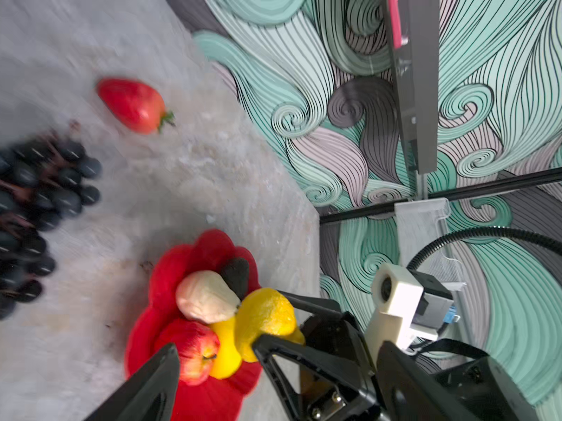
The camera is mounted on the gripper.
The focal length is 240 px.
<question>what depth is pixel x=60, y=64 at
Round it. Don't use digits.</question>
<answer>Twenty-seven centimetres.</answer>
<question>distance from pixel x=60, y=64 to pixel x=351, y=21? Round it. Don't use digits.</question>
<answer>Forty-six centimetres.</answer>
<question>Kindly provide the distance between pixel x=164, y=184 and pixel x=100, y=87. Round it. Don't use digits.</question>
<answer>Thirteen centimetres.</answer>
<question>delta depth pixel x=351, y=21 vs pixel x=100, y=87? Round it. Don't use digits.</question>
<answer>Seventeen centimetres.</answer>
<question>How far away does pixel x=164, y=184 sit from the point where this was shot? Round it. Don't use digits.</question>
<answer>Thirty-five centimetres.</answer>
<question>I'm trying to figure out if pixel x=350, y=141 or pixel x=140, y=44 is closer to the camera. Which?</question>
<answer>Pixel x=140, y=44.</answer>
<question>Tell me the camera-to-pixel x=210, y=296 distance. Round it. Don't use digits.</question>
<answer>Thirty centimetres.</answer>
